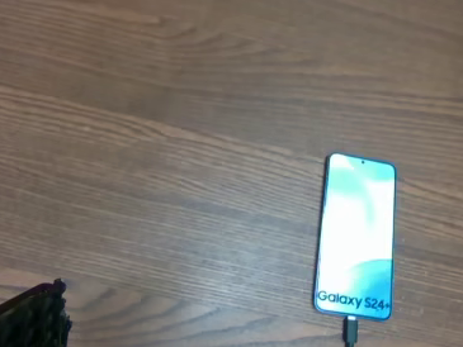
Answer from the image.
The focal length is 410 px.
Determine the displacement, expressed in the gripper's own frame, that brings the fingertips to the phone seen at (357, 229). Right: 92 mm, down: 166 mm, forward: 266 mm.
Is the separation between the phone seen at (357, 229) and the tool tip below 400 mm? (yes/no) Yes.
